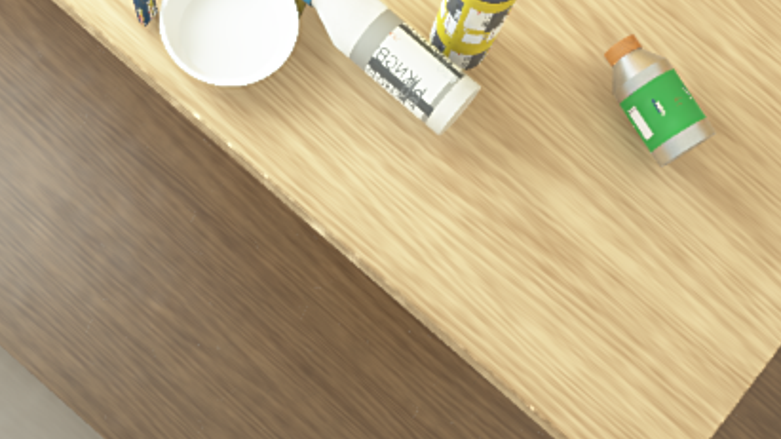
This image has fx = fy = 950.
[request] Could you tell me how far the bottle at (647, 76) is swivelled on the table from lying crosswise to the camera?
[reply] 58 deg
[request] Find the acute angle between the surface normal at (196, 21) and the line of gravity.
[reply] 0 deg
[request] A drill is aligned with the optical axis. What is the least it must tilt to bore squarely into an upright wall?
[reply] 74 deg
